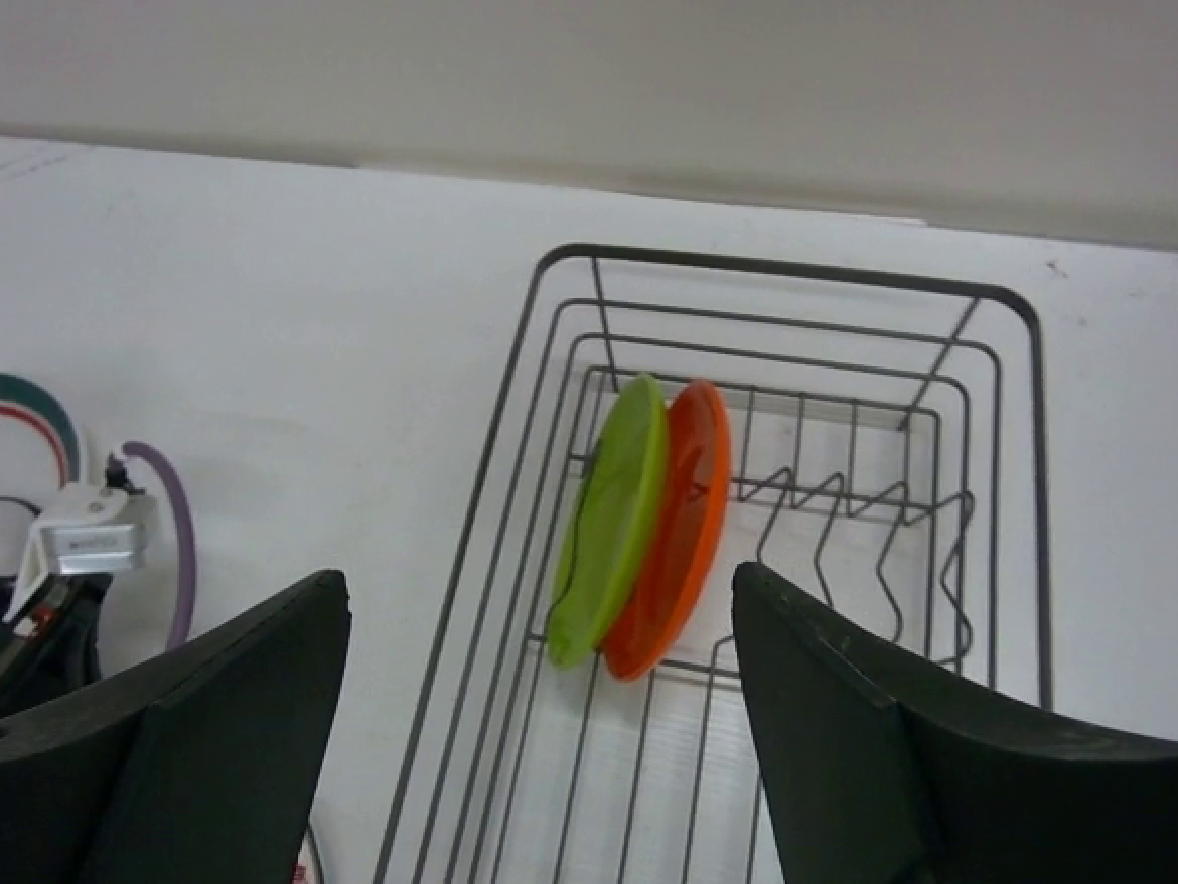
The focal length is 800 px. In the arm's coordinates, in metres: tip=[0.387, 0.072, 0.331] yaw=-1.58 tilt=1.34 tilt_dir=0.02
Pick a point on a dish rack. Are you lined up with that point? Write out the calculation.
Dish rack: at (578, 816)
Where the gripper would land if lowered straight down: (620, 775)
Gap right in the image ≈ -0.022 m
Gap up in the image ≈ -0.019 m
Image right, in the arm's axes = (cos(yaw), sin(yaw)) = (cos(-1.58), sin(-1.58)) = (-0.009, -1.000)
Image up, in the arm's axes = (-sin(yaw), cos(yaw)) = (1.000, -0.009)
Move = gap right × image right + gap up × image up = -0.022 × (-0.009, -1.000) + (-0.019) × (1.000, -0.009) = (-0.019, 0.022) m
Target = tip + move = (0.387, 0.072) + (-0.019, 0.022) = (0.368, 0.094) m
Distance to move = √((-0.019)² + 0.022²) = 0.029 m
Lined up (within 0.02 m)? 0.029 ≥ 0.02, so no
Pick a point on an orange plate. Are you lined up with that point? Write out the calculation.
Orange plate: at (673, 574)
Where the gripper would land if lowered straight down: (620, 775)
Gap right in the image ≈ 0.031 m
Gap up in the image ≈ 0.066 m
Image right, in the arm's axes = (cos(yaw), sin(yaw)) = (cos(-1.58), sin(-1.58)) = (-0.009, -1.000)
Image up, in the arm's axes = (-sin(yaw), cos(yaw)) = (1.000, -0.009)
Move = gap right × image right + gap up × image up = 0.031 × (-0.009, -1.000) + 0.066 × (1.000, -0.009) = (0.066, -0.032) m
Target = tip + move = (0.387, 0.072) + (0.066, -0.032) = (0.453, 0.040) m
Distance to move = √(0.066² + (-0.032)²) = 0.073 m
Lined up (within 0.02 m)? 0.073 ≥ 0.02, so no
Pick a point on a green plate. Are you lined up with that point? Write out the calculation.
Green plate: at (619, 496)
Where the gripper would land if lowered straight down: (620, 775)
Gap right in the image ≈ 0.009 m
Gap up in the image ≈ 0.108 m
Image right, in the arm's axes = (cos(yaw), sin(yaw)) = (cos(-1.58), sin(-1.58)) = (-0.009, -1.000)
Image up, in the arm's axes = (-sin(yaw), cos(yaw)) = (1.000, -0.009)
Move = gap right × image right + gap up × image up = 0.009 × (-0.009, -1.000) + 0.108 × (1.000, -0.009) = (0.108, -0.010) m
Target = tip + move = (0.387, 0.072) + (0.108, -0.010) = (0.495, 0.062) m
Distance to move = √(0.108² + (-0.010)²) = 0.108 m
Lined up (within 0.02 m)? 0.108 ≥ 0.02, so no
